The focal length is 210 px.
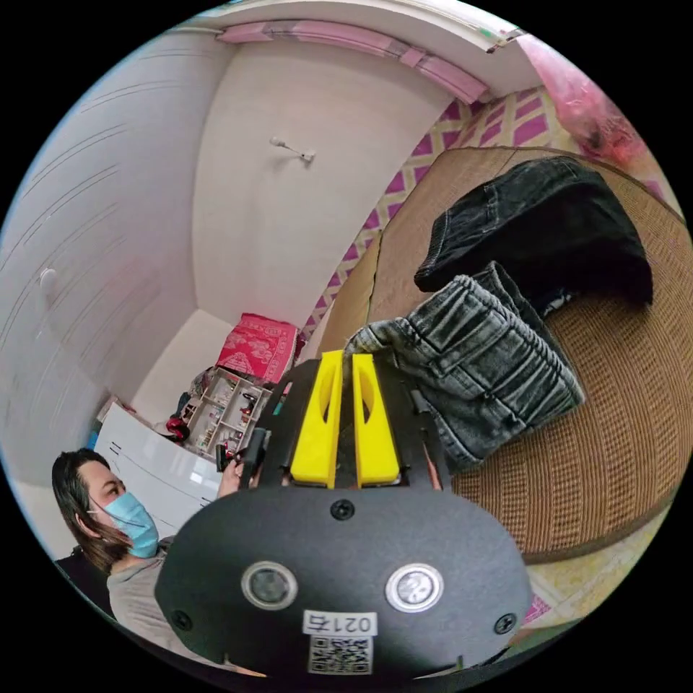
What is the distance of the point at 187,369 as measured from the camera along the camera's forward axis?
8.491ft

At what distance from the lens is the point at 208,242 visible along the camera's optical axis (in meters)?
1.99

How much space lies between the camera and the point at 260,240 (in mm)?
1908

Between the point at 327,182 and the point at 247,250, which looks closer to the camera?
the point at 327,182

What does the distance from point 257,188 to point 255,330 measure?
1854 mm

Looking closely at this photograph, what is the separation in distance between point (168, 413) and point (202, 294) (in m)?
1.90

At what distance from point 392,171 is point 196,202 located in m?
2.09

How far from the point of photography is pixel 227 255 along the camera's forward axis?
210.6cm

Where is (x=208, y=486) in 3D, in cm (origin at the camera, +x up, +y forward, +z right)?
(-136.8, 160.9, -148.1)

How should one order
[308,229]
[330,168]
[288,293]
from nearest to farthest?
[330,168]
[308,229]
[288,293]

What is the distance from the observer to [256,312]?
2.84 metres

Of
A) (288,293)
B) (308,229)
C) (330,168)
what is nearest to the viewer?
(330,168)

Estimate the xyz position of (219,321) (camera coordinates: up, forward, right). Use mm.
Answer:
(580, 3139, -2234)

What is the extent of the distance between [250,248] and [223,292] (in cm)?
100.9

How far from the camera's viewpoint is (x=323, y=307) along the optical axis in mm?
2528

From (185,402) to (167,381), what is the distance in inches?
23.90

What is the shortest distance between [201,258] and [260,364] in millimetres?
1695

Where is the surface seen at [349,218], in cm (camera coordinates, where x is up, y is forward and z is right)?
(121.0, 160.6, -0.5)

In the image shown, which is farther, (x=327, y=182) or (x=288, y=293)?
(x=288, y=293)

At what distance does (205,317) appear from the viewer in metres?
3.05

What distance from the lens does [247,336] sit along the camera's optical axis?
270.7 cm

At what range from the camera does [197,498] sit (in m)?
1.50

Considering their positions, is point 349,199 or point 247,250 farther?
point 247,250
